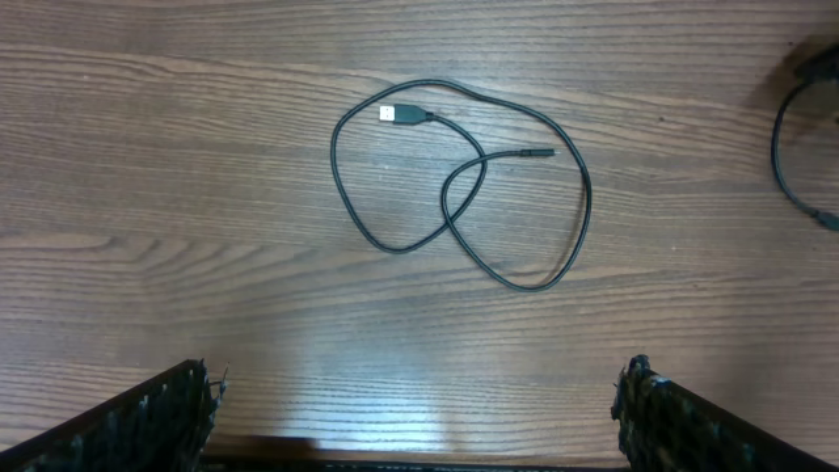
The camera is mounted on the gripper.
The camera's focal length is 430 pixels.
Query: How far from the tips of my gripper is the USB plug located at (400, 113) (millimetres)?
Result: about 315 millimetres
